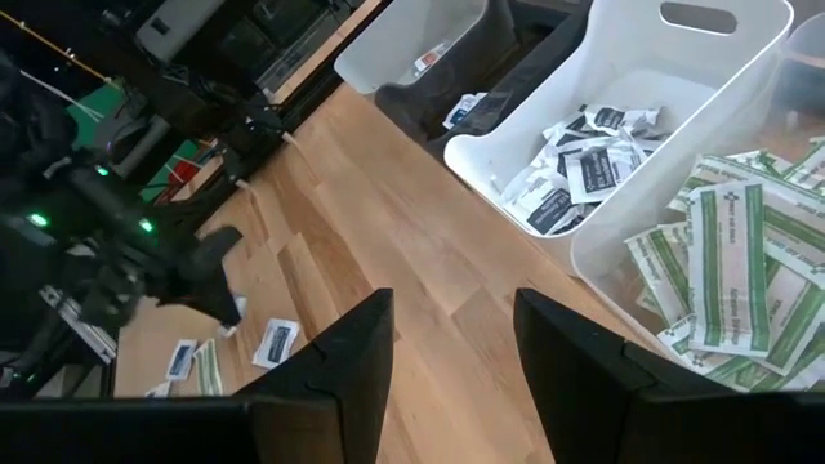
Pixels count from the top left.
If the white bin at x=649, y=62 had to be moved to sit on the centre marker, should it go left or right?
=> left
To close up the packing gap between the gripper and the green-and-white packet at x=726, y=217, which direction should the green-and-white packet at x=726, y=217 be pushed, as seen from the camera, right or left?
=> left
